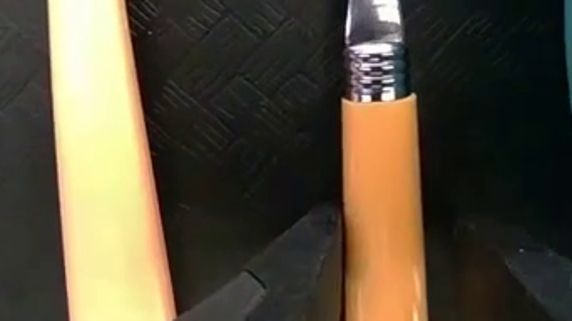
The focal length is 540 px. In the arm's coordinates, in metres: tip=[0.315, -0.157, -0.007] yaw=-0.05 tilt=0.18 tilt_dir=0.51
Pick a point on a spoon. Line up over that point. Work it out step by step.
Spoon: at (382, 213)
Where the gripper would land: (401, 227)
Error right in the picture ≈ -0.007 m
Error up in the picture ≈ 0.011 m
Picture right, in the arm's axes = (cos(yaw), sin(yaw)) = (cos(-0.05), sin(-0.05)) = (0.999, -0.050)
Picture up, in the arm's axes = (-sin(yaw), cos(yaw)) = (0.050, 0.999)
Move = error right * picture right + error up * picture up = -0.007 * (0.999, -0.050) + 0.011 * (0.050, 0.999) = (-0.006, 0.011) m
New position = tip + move = (0.315, -0.157) + (-0.006, 0.011) = (0.309, -0.146) m
Length of the move = sqrt((-0.006)^2 + 0.011^2) = 0.013 m
Lined up already (within 0.02 m)? 0.013 < 0.02, so yes
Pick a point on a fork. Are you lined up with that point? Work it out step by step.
Fork: at (99, 163)
Where the gripper would land: (401, 227)
Error right in the picture ≈ -0.053 m
Error up in the picture ≈ 0.020 m
Picture right, in the arm's axes = (cos(yaw), sin(yaw)) = (cos(-0.05), sin(-0.05)) = (0.999, -0.050)
Picture up, in the arm's axes = (-sin(yaw), cos(yaw)) = (0.050, 0.999)
Move = error right * picture right + error up * picture up = -0.053 * (0.999, -0.050) + 0.020 * (0.050, 0.999) = (-0.052, 0.023) m
New position = tip + move = (0.315, -0.157) + (-0.052, 0.023) = (0.263, -0.134) m
Length of the move = sqrt((-0.052)^2 + 0.023^2) = 0.057 m
Lined up (within 0.02 m)? 0.057 >= 0.02, so no
